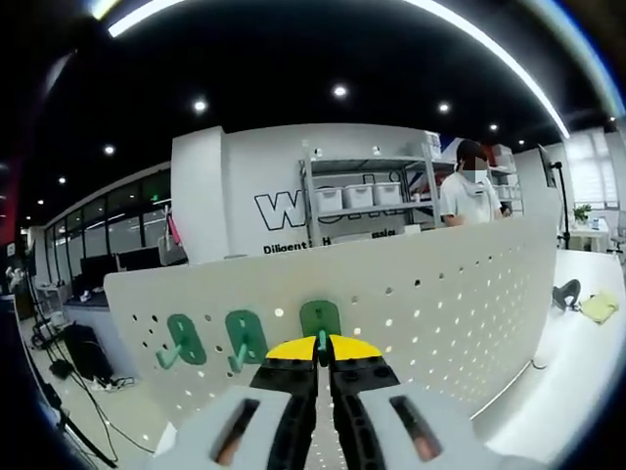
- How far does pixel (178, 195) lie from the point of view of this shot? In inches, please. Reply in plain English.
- The range from the camera to pixel (178, 195) is 80.4 in.
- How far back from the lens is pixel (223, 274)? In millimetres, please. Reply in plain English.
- The camera is separated from pixel (223, 274) by 122 mm.
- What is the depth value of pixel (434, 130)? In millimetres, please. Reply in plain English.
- Pixel (434, 130) sits 3041 mm from the camera.
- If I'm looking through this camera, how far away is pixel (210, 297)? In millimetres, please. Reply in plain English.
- The camera is separated from pixel (210, 297) by 121 mm.
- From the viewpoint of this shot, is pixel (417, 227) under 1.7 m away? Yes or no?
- No.
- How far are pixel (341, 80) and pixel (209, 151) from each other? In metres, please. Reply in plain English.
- Taking depth into account, pixel (341, 80) and pixel (209, 151) are 1.831 m apart.
